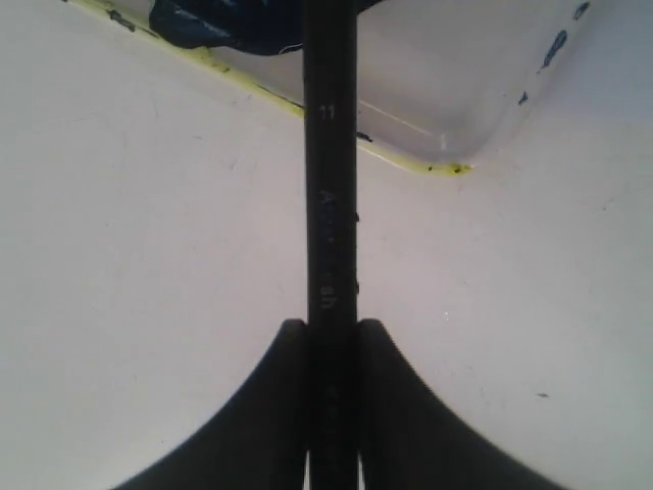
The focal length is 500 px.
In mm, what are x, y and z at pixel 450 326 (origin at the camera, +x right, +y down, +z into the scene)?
(58, 48, 235)

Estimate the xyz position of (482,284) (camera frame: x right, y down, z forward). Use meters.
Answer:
(0.070, 0.028, 0.225)

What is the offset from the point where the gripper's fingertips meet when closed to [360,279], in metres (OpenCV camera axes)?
(0.015, -0.005, 0.118)

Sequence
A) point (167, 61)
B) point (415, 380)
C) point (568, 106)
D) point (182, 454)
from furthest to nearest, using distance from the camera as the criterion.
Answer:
point (167, 61) > point (568, 106) > point (415, 380) > point (182, 454)

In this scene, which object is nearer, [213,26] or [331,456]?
[331,456]

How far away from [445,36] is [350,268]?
5.07 inches

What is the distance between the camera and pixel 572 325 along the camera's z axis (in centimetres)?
22.2

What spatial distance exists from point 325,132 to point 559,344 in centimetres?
17.9

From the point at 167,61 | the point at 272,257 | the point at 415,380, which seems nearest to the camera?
the point at 415,380

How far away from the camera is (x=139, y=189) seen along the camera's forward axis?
245 millimetres

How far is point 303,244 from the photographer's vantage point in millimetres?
237

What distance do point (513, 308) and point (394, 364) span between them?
5.94 inches

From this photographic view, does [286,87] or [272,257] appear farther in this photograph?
[272,257]

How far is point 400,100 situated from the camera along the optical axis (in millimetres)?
205

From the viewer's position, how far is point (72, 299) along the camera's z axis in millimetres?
275

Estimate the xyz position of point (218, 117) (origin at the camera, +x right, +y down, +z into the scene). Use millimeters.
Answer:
(-48, -47, 225)

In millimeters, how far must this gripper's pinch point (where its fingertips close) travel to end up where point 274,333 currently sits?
142

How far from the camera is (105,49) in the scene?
0.226 metres

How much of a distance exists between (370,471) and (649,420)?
19.8cm

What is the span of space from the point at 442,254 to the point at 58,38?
0.650 ft

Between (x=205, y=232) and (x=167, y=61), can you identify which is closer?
(x=167, y=61)

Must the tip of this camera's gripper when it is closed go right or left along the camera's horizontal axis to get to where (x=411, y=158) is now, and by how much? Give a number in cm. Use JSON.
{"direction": "right", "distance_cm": 3.3}

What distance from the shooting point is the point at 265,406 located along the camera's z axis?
8.0 centimetres

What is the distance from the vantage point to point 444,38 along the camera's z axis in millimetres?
196

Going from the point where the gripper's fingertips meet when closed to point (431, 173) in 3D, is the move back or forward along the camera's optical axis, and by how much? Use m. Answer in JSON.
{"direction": "forward", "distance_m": 0.083}

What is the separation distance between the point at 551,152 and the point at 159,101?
6.67 inches

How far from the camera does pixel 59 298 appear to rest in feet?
0.908
